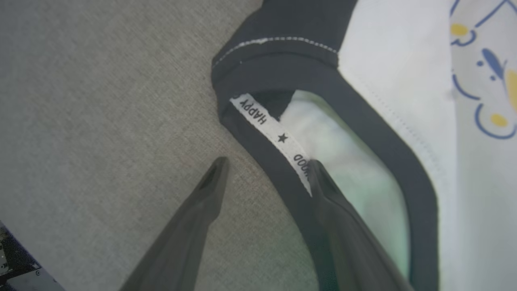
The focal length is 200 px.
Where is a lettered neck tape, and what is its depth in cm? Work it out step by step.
Location: (255, 113)
Opposite edges: (241, 95), (308, 174)
Span in pixels = sqrt((308 - 241)^2 + (174 - 95)^2) = 104 px
Actual span: about 5.0 cm
Distance = focal length * actual span / span in pixels = 200 * 5.0 / 104 = 9.6 cm
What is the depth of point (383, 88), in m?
0.089
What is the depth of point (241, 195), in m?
0.101
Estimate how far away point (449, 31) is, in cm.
9.0
